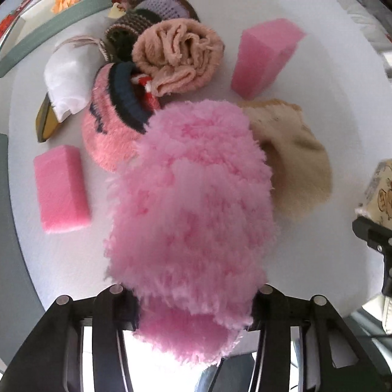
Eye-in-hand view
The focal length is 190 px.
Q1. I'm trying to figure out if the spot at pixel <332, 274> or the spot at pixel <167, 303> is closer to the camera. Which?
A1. spot at pixel <167, 303>

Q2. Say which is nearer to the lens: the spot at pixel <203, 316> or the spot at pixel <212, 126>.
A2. spot at pixel <203, 316>

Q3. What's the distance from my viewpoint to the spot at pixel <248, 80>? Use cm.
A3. 11.3

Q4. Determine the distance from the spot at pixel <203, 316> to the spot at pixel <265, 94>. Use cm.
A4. 16.0

